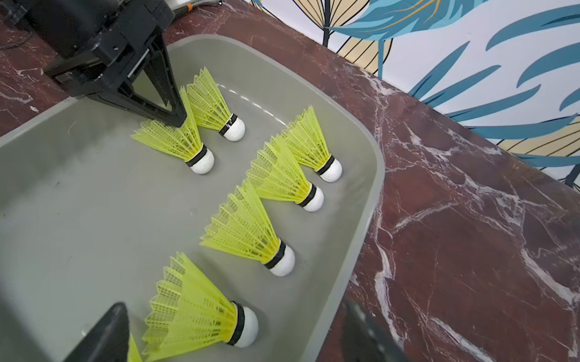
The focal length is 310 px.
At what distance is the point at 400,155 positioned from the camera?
452 mm

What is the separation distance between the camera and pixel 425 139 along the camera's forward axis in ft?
1.610

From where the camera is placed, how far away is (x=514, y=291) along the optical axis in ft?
1.299

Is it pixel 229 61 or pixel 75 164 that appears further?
pixel 229 61

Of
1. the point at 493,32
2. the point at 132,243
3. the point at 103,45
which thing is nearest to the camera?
the point at 103,45

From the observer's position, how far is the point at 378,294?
0.328m

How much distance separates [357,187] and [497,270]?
183 mm

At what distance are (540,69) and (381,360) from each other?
22.26 inches

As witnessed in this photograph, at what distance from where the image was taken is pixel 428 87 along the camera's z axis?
56.5 centimetres

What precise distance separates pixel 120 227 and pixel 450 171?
1.394 ft

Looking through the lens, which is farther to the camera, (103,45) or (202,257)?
(202,257)

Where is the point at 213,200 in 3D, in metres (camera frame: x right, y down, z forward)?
(-0.078, 0.017, 0.304)

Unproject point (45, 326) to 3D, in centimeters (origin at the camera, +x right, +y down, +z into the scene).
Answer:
(-17.2, 9.6, 20.4)

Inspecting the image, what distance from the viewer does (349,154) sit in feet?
1.203

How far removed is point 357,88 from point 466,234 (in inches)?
9.16

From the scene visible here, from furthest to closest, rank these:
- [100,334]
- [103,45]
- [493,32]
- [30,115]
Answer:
1. [493,32]
2. [30,115]
3. [103,45]
4. [100,334]

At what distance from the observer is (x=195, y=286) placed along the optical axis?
0.742 ft

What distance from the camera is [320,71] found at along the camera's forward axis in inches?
19.55

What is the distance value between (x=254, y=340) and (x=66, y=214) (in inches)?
7.15

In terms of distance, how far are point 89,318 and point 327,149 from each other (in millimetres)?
265

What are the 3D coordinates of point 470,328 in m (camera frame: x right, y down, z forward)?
(0.165, 0.127, 0.349)

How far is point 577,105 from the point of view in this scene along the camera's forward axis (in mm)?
515

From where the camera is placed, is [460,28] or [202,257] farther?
[460,28]
